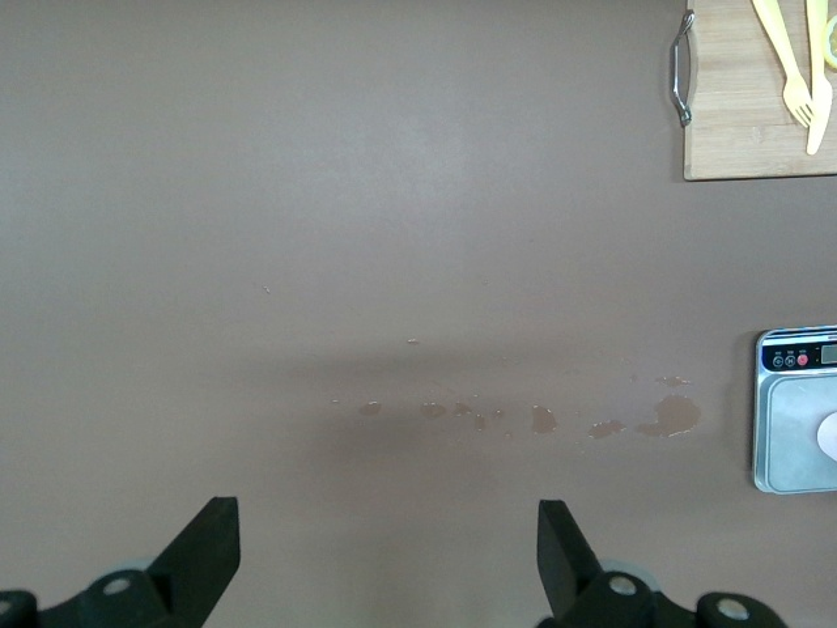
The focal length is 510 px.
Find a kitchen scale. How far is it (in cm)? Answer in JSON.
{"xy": [794, 435], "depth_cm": 58.8}
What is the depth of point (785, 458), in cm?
59.2
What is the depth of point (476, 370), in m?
0.605
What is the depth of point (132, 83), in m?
0.546
